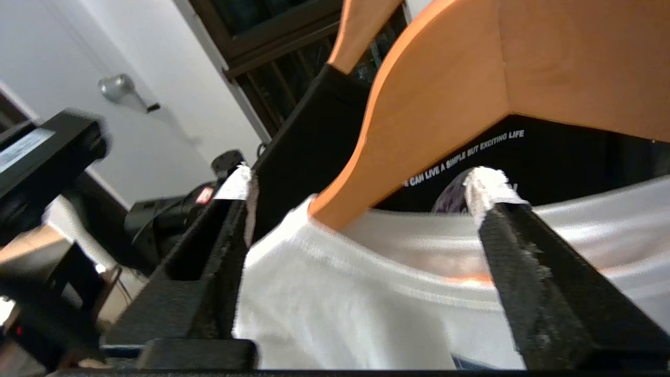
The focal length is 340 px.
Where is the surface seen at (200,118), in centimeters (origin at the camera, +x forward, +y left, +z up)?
(152.5, 62.0, 34.7)

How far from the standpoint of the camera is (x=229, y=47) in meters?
1.427

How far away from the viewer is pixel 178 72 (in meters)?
1.398

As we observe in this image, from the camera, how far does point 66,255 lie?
1.014m

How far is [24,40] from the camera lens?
1.017 meters

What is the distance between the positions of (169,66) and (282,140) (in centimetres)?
134.4

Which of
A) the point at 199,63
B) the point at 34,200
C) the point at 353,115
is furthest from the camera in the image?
the point at 199,63

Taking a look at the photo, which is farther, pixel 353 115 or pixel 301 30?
pixel 301 30

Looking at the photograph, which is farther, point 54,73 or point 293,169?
point 54,73

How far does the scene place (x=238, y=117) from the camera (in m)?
1.532

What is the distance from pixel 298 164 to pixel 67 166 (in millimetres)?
175

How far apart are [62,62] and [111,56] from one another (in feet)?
0.708

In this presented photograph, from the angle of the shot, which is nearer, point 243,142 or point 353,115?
point 353,115

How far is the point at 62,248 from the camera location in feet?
3.398

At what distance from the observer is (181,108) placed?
4.900 ft

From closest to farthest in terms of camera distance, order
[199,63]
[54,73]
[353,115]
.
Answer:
[353,115] → [54,73] → [199,63]

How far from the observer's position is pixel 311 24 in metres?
1.375

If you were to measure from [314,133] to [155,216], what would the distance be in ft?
1.479

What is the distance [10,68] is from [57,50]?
0.174 m

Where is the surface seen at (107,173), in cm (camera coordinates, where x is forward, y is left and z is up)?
(115.1, 79.3, 7.2)

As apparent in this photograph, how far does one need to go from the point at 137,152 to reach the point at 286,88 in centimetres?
66.8

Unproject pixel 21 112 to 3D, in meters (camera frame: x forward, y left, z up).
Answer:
(0.981, 0.932, 0.244)

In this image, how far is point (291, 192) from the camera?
1.092 feet
